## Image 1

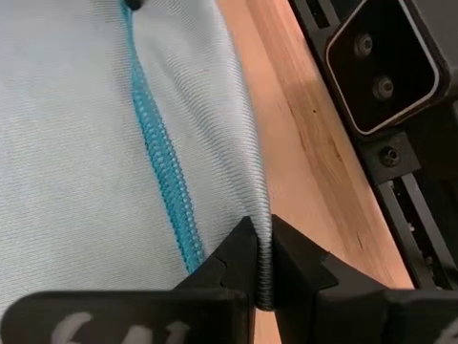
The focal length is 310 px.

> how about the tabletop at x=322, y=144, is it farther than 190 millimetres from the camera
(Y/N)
N
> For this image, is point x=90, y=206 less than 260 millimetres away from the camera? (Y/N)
Y
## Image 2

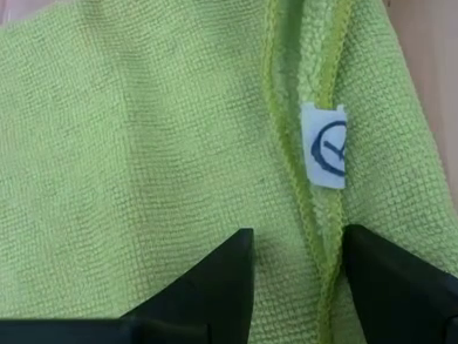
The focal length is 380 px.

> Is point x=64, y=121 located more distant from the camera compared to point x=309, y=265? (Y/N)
Y
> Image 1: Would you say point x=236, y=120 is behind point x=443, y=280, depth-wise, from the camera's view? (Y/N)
N
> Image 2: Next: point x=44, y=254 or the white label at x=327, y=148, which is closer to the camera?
The white label at x=327, y=148
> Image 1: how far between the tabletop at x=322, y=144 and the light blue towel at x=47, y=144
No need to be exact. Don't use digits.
One hundred seventeen millimetres
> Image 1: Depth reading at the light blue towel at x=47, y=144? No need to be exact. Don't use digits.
One hundred twenty-five millimetres
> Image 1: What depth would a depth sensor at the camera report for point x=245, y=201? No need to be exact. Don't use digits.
One hundred two millimetres
